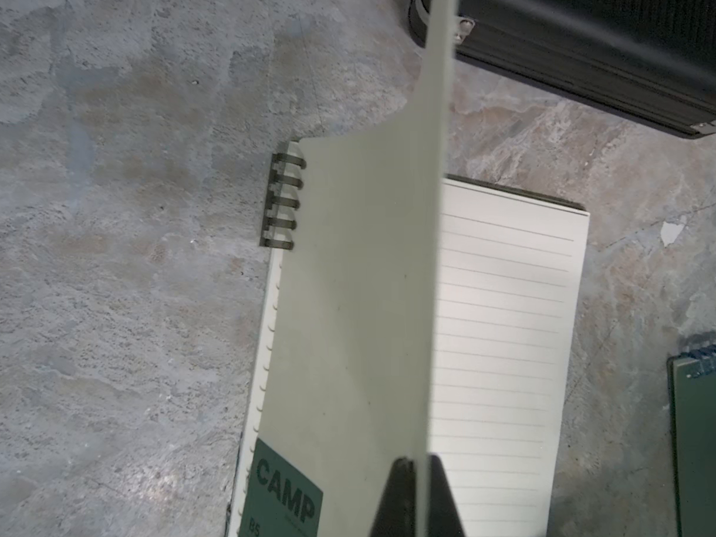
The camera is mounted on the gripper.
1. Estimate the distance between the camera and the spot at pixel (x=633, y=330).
24.1 cm.
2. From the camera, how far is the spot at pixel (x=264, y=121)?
20.6 cm.
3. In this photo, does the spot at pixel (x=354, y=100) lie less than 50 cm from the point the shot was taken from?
Yes.
